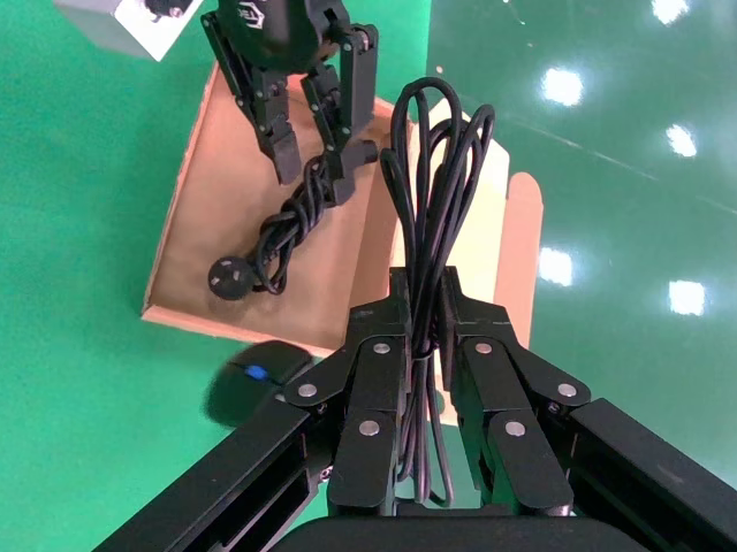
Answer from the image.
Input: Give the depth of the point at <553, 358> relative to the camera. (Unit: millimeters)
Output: 581mm
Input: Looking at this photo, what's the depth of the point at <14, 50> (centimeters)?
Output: 38.1cm
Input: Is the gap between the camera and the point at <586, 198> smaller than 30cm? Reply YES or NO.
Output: NO
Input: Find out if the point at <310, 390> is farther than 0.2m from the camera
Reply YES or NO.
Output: NO
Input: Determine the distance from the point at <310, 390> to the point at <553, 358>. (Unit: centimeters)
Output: 53.6cm
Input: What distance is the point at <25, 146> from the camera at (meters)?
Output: 0.373m
